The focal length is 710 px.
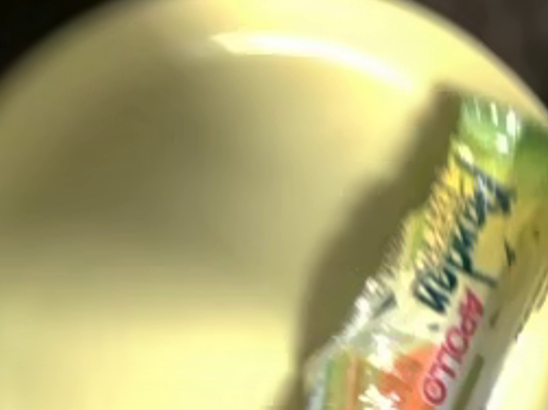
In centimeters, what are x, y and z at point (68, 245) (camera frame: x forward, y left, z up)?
(18.9, 5.5, -1.1)

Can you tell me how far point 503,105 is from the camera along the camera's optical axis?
0.20 metres

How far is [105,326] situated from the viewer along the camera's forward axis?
0.19 metres

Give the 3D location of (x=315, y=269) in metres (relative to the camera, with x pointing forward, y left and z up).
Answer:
(0.204, -0.012, -0.019)

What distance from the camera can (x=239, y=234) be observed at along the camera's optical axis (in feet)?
0.66

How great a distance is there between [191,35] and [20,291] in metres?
0.08

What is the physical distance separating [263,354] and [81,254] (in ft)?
0.18

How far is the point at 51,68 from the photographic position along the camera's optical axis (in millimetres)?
179

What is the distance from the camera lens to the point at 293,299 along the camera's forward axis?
20.1cm

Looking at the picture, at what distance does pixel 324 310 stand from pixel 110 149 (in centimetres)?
7.5

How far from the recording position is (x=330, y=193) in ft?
0.68

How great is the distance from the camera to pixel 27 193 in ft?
0.60

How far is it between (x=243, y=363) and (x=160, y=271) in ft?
0.11

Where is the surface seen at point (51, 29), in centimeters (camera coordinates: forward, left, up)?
(20.1, 6.2, 4.9)

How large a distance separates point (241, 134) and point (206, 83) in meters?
0.02

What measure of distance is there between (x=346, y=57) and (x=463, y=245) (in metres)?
0.06

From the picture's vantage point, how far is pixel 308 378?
194 mm

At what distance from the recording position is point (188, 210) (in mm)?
199
